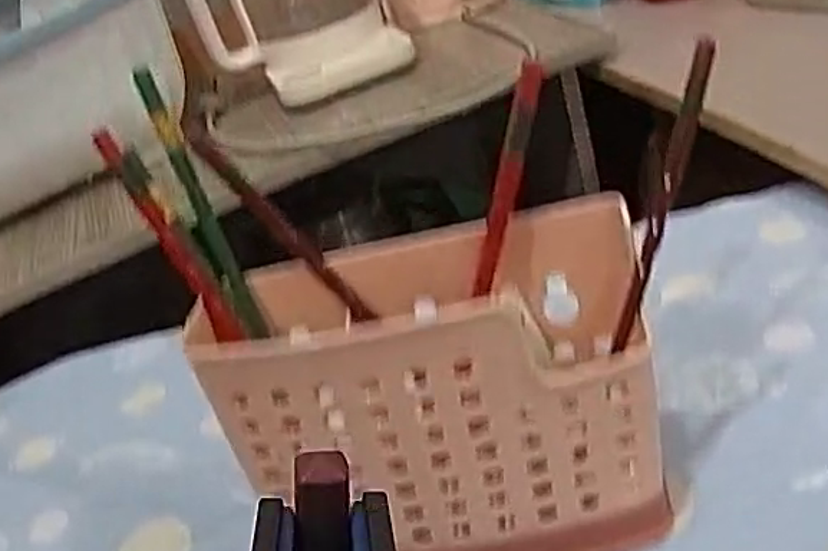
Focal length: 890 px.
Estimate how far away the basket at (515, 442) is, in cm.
37.9
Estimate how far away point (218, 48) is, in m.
0.876
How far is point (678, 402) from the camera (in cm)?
45.1
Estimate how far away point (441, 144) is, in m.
0.951
